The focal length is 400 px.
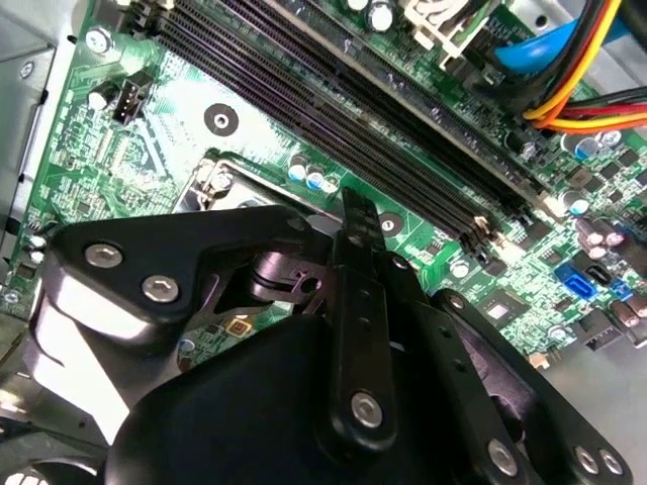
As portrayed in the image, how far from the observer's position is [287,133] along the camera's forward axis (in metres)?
0.142

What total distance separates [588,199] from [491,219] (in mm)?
38

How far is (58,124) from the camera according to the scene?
14.2cm

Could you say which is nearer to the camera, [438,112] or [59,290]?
[59,290]

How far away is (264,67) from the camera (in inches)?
4.97

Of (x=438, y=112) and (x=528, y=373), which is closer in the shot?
(x=528, y=373)

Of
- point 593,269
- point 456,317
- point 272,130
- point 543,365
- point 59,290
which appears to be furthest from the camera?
point 543,365

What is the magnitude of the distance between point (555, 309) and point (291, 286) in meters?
0.137

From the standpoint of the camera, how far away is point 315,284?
0.397ft

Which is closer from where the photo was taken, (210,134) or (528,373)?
(528,373)

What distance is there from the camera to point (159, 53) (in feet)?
0.420

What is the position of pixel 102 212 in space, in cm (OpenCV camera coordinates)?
(-9.0, -1.1, 16.3)

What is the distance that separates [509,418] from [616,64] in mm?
121

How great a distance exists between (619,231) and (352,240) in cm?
10.9

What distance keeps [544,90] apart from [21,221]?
19.5cm

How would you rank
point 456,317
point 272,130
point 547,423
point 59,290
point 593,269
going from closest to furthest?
point 59,290
point 547,423
point 456,317
point 272,130
point 593,269

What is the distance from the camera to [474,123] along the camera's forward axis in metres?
0.138

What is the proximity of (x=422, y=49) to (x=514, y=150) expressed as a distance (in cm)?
4.8

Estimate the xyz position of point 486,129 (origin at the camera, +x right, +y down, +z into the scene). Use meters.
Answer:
(0.057, -0.039, 0.139)

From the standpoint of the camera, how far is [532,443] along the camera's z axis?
0.089m

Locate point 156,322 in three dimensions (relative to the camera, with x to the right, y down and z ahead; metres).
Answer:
(-0.027, 0.014, 0.066)

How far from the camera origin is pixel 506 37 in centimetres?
12.2

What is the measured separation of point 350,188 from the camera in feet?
0.506
